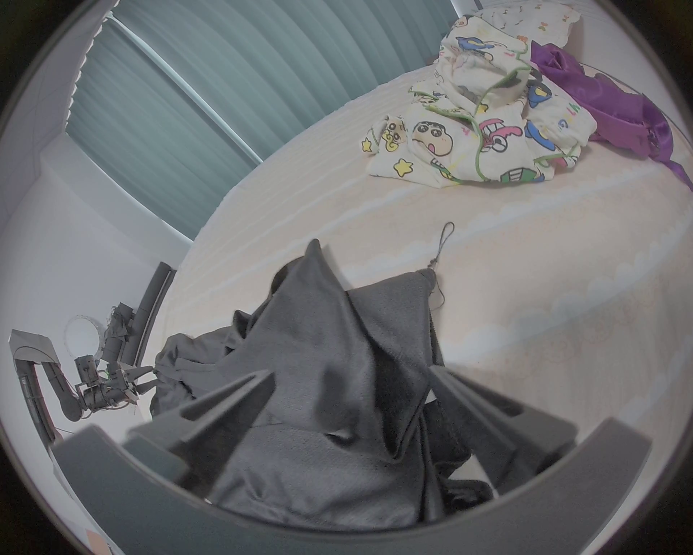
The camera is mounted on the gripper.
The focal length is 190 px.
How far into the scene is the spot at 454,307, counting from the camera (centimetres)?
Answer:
The camera is 10.5 cm from the spot at 454,307.
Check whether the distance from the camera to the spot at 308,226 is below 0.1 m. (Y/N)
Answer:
N
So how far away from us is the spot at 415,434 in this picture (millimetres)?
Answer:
It's about 74 mm away.
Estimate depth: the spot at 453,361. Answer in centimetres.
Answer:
It's 9.1 cm away.
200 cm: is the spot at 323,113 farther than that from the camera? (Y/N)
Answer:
N
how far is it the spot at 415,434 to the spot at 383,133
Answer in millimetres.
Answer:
Looks like 289 mm.
